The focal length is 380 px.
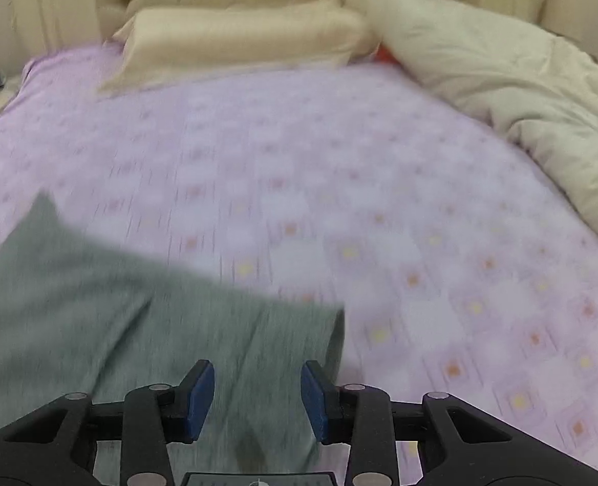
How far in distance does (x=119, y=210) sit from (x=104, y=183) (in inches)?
2.72

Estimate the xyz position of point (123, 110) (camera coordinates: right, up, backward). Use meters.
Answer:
(-0.292, 0.235, -0.565)

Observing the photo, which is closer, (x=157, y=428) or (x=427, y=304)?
(x=157, y=428)

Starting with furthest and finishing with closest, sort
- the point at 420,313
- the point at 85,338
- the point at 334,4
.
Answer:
the point at 334,4 → the point at 420,313 → the point at 85,338

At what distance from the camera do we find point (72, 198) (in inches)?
14.55

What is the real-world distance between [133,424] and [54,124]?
0.683m

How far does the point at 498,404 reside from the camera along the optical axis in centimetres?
21.0

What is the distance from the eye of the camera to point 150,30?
0.679 m

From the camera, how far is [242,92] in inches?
23.79

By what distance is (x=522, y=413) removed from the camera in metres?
0.205

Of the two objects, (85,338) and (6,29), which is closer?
(85,338)

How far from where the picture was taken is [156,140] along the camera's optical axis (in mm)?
469

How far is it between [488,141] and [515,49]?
1.653ft

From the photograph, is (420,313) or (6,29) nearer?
(420,313)

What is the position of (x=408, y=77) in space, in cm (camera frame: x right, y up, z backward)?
(24.0, 35.6, -72.7)

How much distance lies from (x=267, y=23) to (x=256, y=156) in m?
0.501

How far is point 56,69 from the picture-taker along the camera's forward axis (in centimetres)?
84.7

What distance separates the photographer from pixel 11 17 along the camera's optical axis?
0.780 meters

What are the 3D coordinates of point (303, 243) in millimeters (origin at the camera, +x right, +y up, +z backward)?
(4, 0, -323)

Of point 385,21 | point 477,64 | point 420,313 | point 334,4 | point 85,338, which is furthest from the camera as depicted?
point 334,4

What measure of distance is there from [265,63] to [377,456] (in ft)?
2.643

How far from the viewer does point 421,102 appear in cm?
61.9
